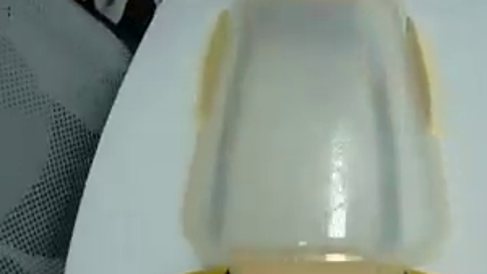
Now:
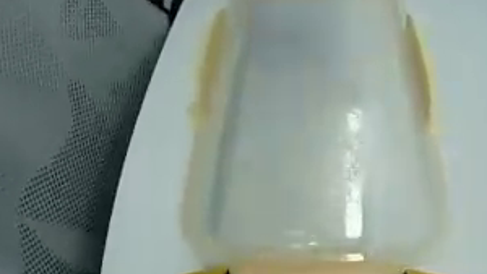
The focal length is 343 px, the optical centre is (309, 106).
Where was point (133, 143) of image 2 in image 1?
[82, 225]
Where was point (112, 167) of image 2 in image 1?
[65, 249]
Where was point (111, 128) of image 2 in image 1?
[59, 201]
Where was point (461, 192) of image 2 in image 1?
out of view
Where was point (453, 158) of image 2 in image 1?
out of view
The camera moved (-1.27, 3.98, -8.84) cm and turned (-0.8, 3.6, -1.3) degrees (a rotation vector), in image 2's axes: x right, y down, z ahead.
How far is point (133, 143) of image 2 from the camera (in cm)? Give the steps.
Same point in image 1: (82, 225)
Lens distortion: too large to triangulate
Depth by eye ≈ 25.4 cm
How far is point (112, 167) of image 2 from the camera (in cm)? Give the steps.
Same point in image 1: (65, 249)
Lens distortion: too large to triangulate
Depth by eye ≈ 25.6 cm
